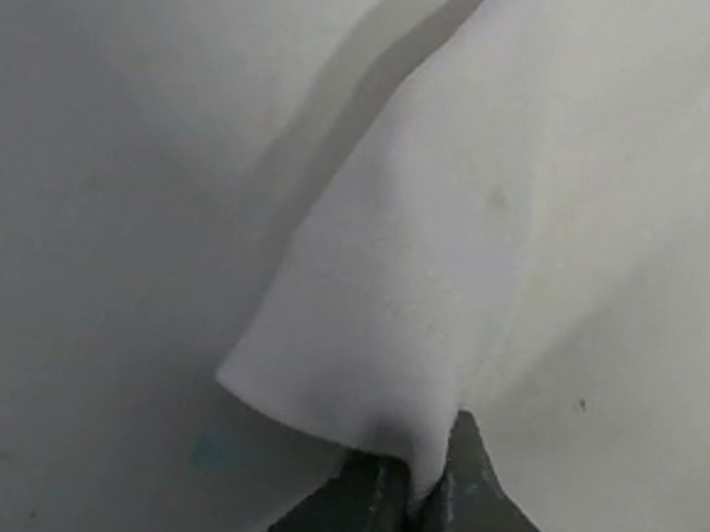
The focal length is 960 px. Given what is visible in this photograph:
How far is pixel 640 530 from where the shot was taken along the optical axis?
189mm

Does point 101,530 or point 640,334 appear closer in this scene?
point 101,530

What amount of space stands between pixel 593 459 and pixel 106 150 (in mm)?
107

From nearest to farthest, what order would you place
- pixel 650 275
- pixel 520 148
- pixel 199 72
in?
pixel 199 72, pixel 520 148, pixel 650 275

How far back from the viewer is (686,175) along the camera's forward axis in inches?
6.56

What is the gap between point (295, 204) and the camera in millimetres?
132

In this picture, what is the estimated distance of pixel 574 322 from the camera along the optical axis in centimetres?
16.5

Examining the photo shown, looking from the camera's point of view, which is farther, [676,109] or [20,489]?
[676,109]

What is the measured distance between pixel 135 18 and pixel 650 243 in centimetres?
9.7

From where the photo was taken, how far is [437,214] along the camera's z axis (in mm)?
140

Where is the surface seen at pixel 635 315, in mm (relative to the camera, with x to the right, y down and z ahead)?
(51, 9, 171)

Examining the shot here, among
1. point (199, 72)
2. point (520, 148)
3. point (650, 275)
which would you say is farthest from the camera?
point (650, 275)

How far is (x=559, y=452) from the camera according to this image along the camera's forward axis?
17.2cm

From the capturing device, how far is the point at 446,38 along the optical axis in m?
0.136

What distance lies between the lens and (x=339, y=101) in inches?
5.14

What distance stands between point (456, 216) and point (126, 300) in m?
0.049

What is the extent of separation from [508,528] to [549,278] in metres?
0.073

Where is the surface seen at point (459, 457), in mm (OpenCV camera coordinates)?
(13, 23, 116)

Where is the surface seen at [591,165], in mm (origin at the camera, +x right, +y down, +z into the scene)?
(39, -17, 156)

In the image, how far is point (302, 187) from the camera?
5.18 inches

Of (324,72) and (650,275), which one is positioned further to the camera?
(650,275)

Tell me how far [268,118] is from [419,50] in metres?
0.024
